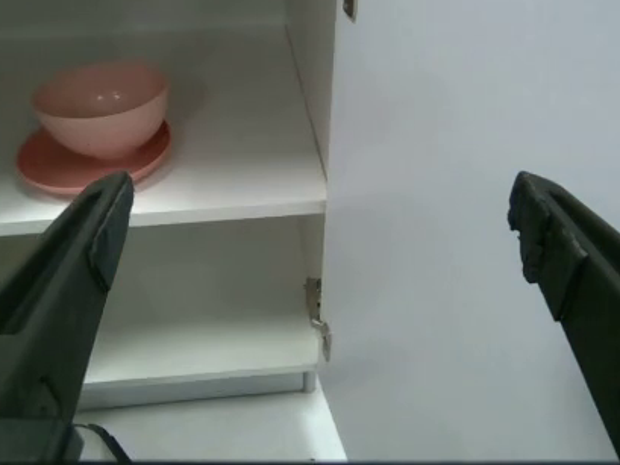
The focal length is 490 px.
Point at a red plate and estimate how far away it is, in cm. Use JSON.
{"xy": [58, 170], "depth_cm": 50.3}
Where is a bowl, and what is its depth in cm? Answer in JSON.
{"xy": [102, 100], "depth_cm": 56.5}
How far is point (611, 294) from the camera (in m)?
0.082
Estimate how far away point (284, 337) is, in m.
0.679
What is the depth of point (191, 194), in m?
0.491
